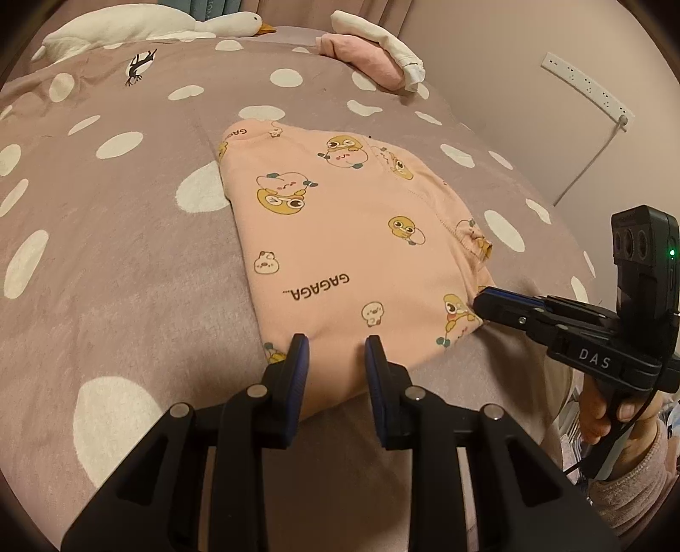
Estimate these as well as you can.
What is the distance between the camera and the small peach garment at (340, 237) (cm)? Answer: 15.4 centimetres
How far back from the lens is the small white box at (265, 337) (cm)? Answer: This photo doesn't show any small white box.
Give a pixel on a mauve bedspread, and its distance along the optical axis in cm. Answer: (127, 254), 12.8 centimetres
